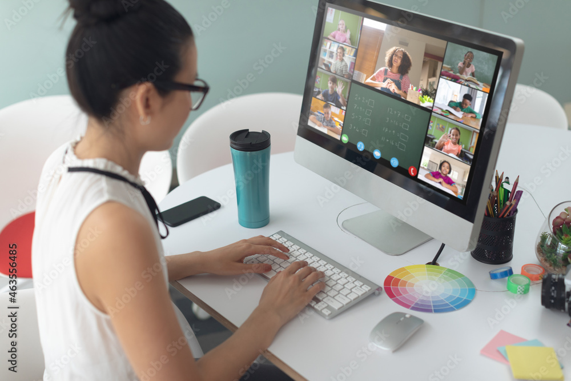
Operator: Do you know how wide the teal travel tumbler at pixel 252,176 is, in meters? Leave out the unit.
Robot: 0.07
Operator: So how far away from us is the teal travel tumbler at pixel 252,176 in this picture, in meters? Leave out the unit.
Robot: 1.53
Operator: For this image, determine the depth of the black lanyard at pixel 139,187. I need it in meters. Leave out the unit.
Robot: 1.21
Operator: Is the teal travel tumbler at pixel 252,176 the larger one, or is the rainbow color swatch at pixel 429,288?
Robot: teal travel tumbler
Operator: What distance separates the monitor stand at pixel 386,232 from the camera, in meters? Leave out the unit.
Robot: 1.53
